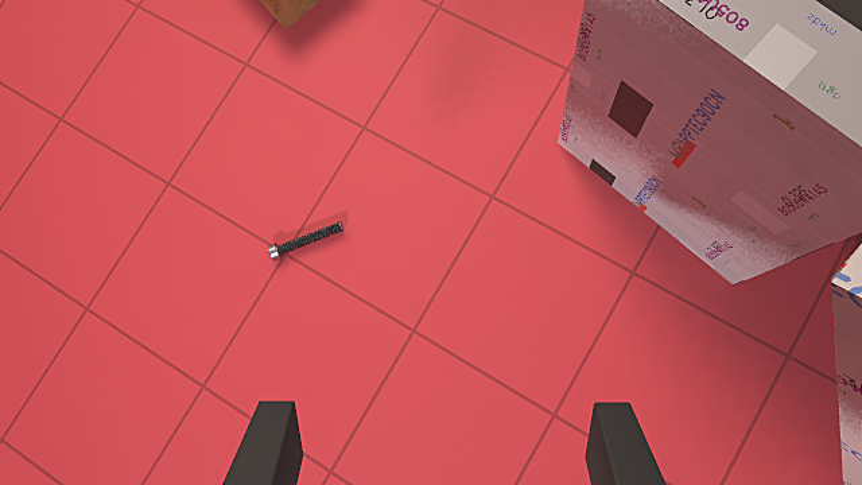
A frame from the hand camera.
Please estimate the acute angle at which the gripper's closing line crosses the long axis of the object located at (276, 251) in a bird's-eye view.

Around 20°

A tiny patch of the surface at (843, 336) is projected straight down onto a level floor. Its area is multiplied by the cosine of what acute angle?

Around 90°

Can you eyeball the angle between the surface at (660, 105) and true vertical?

Around 0°

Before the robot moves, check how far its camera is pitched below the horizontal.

Around 77°

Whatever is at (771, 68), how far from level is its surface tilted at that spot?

Around 0°

